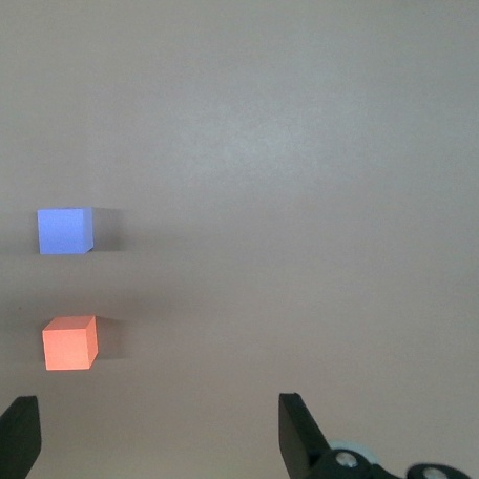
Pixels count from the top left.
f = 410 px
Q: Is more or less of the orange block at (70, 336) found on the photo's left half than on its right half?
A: More.
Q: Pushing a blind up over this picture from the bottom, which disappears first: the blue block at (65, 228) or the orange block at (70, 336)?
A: The orange block.
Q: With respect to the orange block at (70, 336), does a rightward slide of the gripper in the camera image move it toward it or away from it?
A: Away from it.
